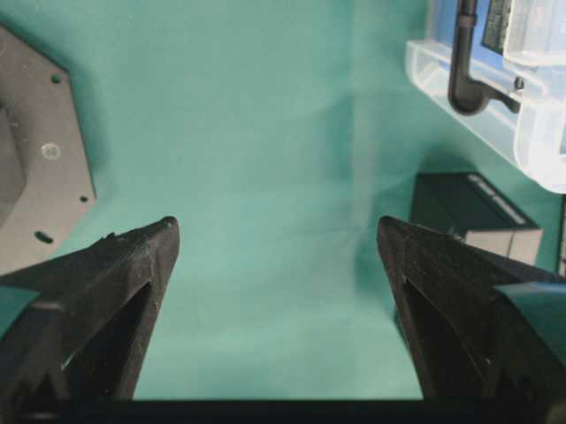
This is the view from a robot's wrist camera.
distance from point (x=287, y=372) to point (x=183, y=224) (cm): 17.4
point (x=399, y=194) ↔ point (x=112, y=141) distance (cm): 21.4
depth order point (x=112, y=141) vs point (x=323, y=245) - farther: point (x=323, y=245)
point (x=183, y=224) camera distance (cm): 41.3
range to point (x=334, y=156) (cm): 40.8
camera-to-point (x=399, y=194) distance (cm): 43.1
